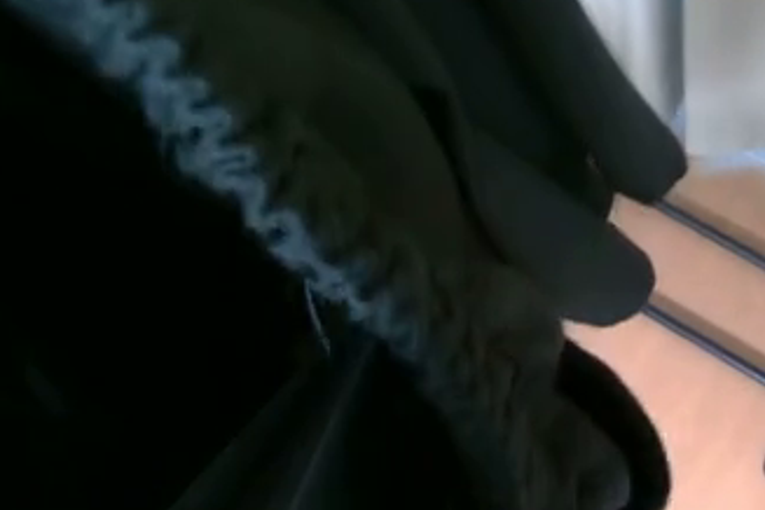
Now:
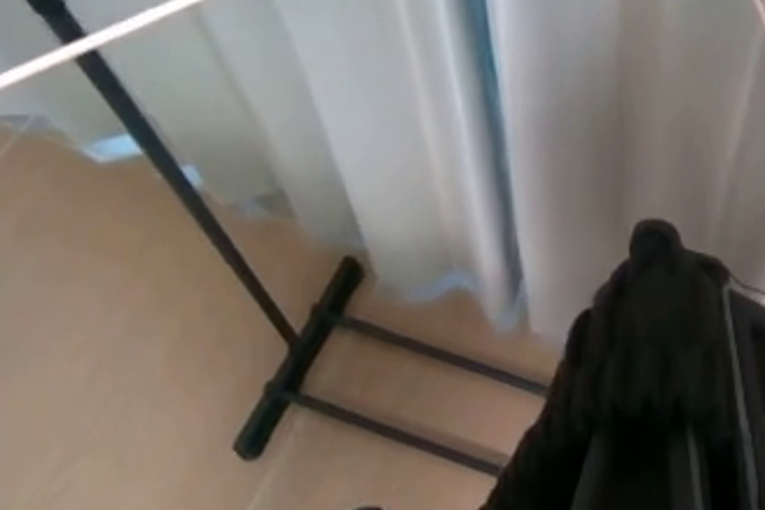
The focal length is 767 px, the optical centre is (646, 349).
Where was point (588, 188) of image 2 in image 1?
out of view
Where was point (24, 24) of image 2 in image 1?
out of view
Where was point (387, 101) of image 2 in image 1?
out of view
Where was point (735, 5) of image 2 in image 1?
out of view
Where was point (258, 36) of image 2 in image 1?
out of view
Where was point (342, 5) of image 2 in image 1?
out of view
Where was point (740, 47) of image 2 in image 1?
out of view
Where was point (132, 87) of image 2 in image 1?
out of view
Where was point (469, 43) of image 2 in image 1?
out of view
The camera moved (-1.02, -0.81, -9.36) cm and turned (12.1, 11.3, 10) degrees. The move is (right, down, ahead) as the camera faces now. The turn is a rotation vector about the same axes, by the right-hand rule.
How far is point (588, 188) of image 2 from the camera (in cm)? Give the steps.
Match in image 1: out of view, so can't triangulate
Depth by eye: about 102.5 cm
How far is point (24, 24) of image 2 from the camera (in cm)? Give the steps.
Match in image 1: out of view, so can't triangulate
Depth by eye: about 116.0 cm
